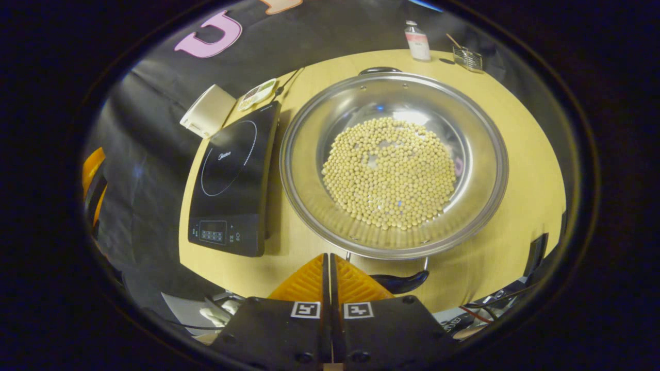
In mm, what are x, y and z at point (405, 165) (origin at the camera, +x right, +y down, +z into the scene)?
(107, -39, 217)

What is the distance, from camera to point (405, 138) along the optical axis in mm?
226

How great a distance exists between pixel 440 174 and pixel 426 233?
9.6cm

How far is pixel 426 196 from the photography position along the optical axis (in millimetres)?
194

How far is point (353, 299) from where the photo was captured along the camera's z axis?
2.93 inches

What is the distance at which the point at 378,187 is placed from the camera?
0.222 m

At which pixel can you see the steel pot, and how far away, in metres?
(394, 165), 0.223 metres

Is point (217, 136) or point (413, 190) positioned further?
point (217, 136)

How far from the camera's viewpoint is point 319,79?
395mm

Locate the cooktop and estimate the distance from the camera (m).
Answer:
(232,180), 0.265 m

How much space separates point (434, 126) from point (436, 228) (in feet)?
0.580

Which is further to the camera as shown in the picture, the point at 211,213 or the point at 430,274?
the point at 211,213

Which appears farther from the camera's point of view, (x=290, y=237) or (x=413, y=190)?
(x=290, y=237)

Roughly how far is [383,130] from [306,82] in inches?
14.41

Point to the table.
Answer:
(526,169)

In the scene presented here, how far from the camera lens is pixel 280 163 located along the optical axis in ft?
0.711

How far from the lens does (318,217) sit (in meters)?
0.196

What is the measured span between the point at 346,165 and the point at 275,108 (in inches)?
8.53

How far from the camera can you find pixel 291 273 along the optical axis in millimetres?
233

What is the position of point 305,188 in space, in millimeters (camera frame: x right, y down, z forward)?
(-33, -2, 221)
